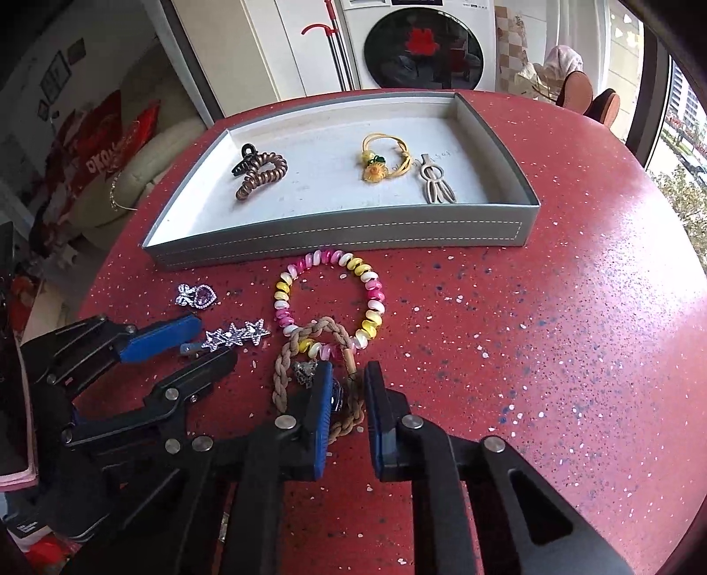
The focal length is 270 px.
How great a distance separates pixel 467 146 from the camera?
20.9 centimetres

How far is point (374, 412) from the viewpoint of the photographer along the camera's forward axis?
85 mm

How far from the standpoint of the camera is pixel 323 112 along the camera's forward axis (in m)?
0.261

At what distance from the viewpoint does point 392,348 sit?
0.450ft

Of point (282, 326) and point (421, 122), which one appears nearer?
point (282, 326)

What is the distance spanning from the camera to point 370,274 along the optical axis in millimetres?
152

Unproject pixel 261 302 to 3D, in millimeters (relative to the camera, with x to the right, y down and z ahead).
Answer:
(-53, 0, 167)

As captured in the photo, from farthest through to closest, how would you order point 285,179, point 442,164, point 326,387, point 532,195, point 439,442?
1. point 285,179
2. point 442,164
3. point 532,195
4. point 326,387
5. point 439,442

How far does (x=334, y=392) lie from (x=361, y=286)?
0.212ft

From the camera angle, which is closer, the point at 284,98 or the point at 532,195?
the point at 532,195

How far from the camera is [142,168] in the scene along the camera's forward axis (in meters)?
0.667

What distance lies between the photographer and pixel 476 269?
150 millimetres

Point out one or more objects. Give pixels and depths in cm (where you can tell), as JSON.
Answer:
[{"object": "coil bracelet", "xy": [327, 301]}, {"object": "tray", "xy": [353, 234], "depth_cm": 15.7}, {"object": "round table", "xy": [552, 309], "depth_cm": 12.6}, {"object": "braided band", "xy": [283, 371]}]

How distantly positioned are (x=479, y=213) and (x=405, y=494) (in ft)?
0.485

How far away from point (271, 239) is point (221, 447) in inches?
5.03

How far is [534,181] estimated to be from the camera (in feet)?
0.588

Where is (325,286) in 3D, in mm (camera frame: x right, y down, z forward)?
(-12, -10, 164)

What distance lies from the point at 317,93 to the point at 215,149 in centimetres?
107.0
